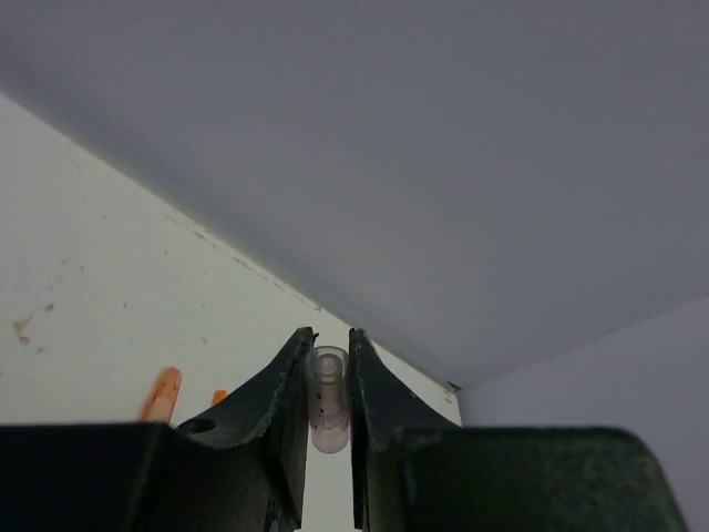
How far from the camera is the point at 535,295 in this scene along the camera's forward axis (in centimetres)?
78.7

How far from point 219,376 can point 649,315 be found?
808 mm

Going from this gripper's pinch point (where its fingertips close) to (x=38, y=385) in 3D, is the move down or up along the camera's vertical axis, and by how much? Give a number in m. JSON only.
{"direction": "down", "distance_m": 0.073}

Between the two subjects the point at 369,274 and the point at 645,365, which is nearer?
the point at 369,274

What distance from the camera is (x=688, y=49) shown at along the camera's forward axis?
0.482 metres

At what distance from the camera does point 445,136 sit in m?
0.552

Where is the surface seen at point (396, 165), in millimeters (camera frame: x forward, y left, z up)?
(580, -47, 139)

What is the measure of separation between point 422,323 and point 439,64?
48.4cm

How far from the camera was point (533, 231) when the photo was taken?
673 millimetres

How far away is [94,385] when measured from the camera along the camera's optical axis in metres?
0.393

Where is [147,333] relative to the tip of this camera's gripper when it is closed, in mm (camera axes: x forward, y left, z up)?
(310, 219, -44)

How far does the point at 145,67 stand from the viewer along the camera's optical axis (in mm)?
478

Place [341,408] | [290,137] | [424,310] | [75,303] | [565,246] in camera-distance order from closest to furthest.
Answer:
[341,408] → [75,303] → [290,137] → [565,246] → [424,310]

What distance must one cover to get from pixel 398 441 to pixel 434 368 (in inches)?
37.21

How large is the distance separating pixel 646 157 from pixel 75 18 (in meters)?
0.705

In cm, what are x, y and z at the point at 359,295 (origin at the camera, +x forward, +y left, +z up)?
(76.8, 0.3, -4.6)

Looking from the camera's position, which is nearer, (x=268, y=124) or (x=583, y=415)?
(x=268, y=124)

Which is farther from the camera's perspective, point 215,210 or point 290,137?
point 215,210

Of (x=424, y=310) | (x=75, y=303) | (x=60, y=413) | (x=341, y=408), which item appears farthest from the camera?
(x=424, y=310)

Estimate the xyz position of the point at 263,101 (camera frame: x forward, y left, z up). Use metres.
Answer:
(0.511, 0.117, 0.199)

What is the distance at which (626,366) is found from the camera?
0.837 m

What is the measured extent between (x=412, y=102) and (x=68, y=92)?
40.3 cm

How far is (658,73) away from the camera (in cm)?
50.0

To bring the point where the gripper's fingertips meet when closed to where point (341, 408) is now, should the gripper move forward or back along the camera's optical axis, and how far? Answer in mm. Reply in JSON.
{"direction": "back", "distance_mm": 26}

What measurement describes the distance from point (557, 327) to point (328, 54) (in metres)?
0.676

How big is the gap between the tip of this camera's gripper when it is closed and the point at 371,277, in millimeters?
589

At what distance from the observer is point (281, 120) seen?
528 mm
